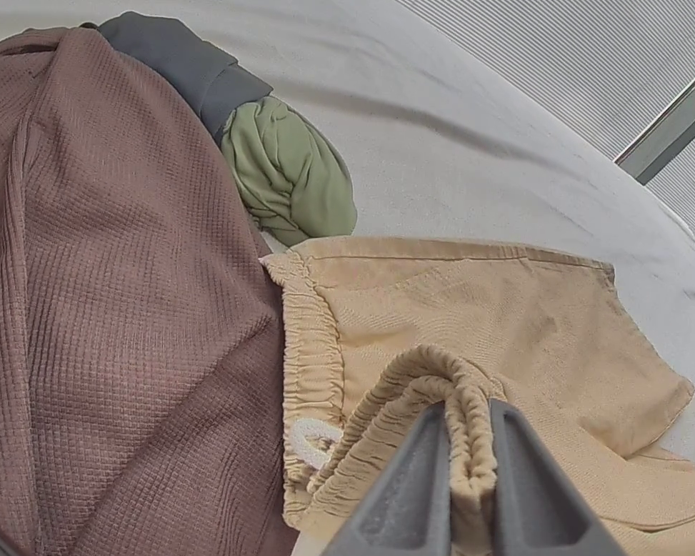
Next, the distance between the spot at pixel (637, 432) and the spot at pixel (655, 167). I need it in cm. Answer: Approx. 130.4 cm.
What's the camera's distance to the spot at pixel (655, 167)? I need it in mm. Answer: Approx. 1029 mm.
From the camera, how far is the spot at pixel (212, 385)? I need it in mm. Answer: Approx. 171 mm.
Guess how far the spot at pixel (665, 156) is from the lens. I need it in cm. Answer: Approx. 98.5 cm.
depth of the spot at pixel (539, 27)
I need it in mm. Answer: Approx. 900 mm.
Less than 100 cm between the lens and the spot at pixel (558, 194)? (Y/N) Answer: Y.
